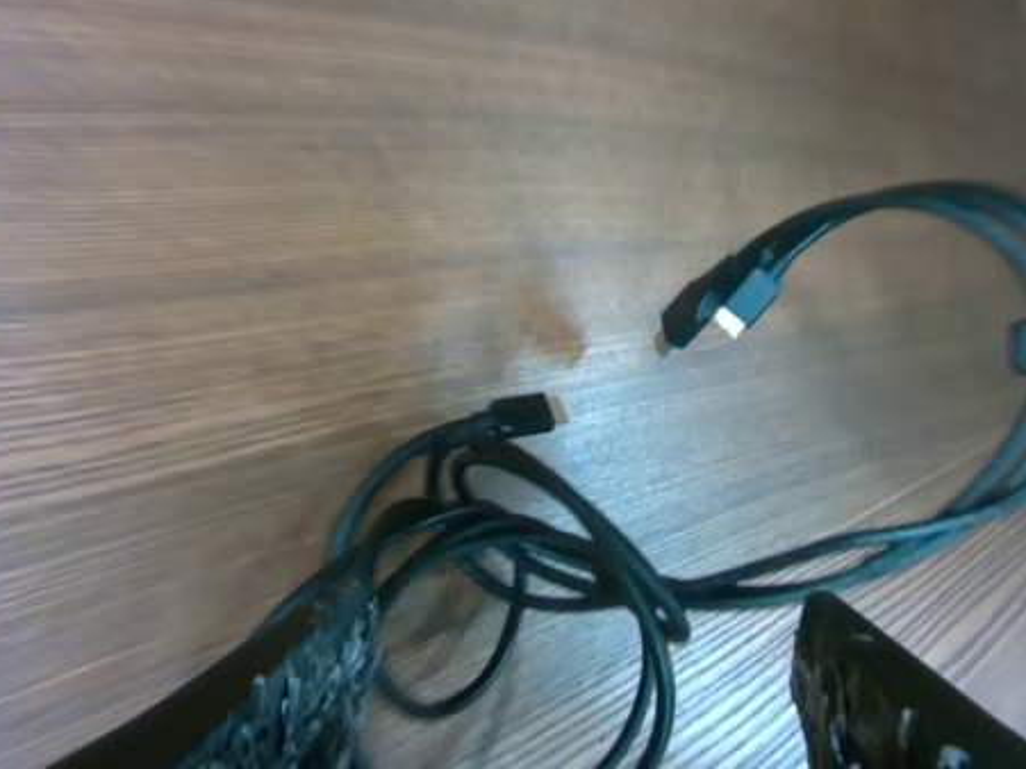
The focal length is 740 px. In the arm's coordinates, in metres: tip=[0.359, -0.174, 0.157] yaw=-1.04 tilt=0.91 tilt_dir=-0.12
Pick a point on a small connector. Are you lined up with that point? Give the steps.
Small connector: at (731, 294)
Where the gripper would land if lowered vertically: (248, 561)
Gap right in the picture ≈ 0.142 m
Gap up in the picture ≈ 0.098 m
Picture right, in the arm's axes = (cos(yaw), sin(yaw)) = (cos(-1.04), sin(-1.04)) = (0.506, -0.862)
Picture up, in the arm's axes = (-sin(yaw), cos(yaw)) = (0.862, 0.506)
Move = gap right × picture right + gap up × picture up = 0.142 × (0.506, -0.862) + 0.098 × (0.862, 0.506) = (0.156, -0.073) m
Target = tip + move = (0.359, -0.174) + (0.156, -0.073) = (0.515, -0.247) m
Distance to move = √(0.156² + (-0.073)²) = 0.172 m
Lined up (within 0.02 m)? 0.172 ≥ 0.02, so no
